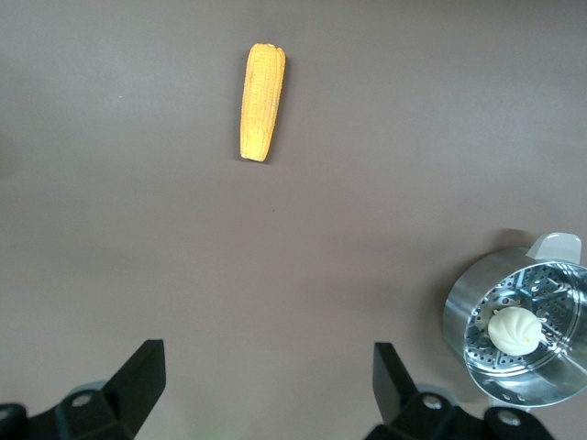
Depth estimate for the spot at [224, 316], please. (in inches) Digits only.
23.1
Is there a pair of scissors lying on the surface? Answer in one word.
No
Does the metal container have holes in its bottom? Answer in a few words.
Yes, it has holes.
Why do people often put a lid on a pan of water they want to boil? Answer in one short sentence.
A lid keeps the heat in so the water boils faster.
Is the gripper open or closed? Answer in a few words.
It is open.
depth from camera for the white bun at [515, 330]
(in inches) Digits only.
21.8
